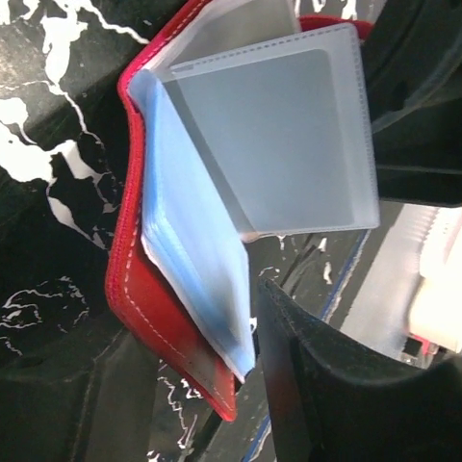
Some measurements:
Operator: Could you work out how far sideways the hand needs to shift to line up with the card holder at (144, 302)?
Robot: 0.013 m to the left
